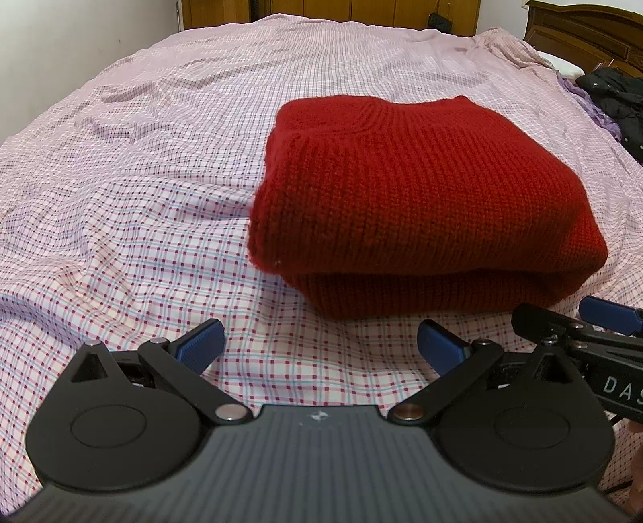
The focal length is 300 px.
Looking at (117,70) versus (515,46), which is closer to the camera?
(117,70)

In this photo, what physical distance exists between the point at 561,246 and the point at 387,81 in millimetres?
449

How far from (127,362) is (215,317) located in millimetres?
79

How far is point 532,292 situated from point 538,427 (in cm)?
12.4

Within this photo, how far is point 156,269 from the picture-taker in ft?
0.559

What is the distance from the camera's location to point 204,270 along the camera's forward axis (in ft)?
0.571

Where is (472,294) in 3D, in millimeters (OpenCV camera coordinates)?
(80, 22, 144)

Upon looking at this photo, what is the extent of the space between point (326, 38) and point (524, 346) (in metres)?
0.939

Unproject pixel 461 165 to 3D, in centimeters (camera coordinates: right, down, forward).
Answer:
(6.4, -4.0, 12.4)

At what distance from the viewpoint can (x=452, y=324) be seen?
155 mm

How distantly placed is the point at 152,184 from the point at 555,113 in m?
0.771

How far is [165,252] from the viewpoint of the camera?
174 mm

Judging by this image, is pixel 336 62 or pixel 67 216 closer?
pixel 67 216

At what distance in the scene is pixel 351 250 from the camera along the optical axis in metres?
0.119

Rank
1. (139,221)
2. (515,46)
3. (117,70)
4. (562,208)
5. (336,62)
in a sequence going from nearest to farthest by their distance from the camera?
1. (562,208)
2. (139,221)
3. (336,62)
4. (117,70)
5. (515,46)

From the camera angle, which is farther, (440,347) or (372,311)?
(372,311)

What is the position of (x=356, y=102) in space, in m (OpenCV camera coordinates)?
(0.025, -0.110, 0.199)

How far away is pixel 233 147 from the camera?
290mm

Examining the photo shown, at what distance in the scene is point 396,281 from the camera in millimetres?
145

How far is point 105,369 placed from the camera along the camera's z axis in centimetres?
6.7

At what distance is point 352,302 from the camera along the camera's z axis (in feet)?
0.493

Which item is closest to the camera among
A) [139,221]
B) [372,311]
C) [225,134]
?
[372,311]
